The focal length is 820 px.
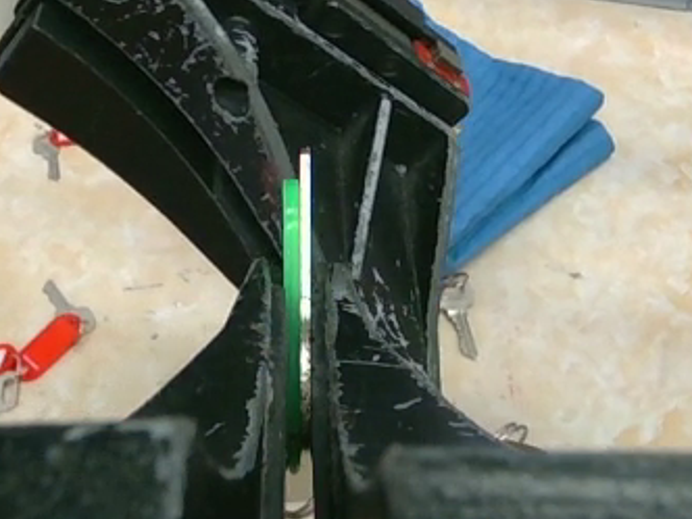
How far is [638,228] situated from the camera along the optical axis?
50.4 cm

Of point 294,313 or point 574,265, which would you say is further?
point 574,265

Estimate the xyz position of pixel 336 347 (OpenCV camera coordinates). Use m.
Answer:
(-0.001, 0.011, 0.107)

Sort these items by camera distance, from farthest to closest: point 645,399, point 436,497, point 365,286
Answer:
point 645,399
point 365,286
point 436,497

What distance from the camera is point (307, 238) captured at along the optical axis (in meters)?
0.13

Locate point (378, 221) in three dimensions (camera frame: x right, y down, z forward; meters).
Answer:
(0.007, -0.008, 0.178)

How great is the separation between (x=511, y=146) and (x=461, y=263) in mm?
83

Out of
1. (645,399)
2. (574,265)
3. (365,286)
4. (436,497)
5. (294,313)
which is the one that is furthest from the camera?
(574,265)

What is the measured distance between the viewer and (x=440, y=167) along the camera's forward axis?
0.630 feet

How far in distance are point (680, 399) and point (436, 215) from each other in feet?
0.99

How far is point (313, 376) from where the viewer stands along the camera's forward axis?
3.95 inches

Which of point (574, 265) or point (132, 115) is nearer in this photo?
point (132, 115)

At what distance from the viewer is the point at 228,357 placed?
10.2cm

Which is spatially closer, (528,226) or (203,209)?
(203,209)

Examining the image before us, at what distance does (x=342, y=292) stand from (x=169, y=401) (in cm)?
4.9

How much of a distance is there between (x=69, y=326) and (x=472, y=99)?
29.9 centimetres

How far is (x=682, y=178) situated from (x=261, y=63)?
42.2 centimetres

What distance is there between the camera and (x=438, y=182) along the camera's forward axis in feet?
0.62

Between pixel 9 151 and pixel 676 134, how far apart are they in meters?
0.47

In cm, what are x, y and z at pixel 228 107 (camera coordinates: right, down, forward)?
(-2.4, -3.1, 16.0)

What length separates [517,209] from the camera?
501mm

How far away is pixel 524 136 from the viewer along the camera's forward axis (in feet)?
1.67

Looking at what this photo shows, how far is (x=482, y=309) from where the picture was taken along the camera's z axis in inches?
18.75
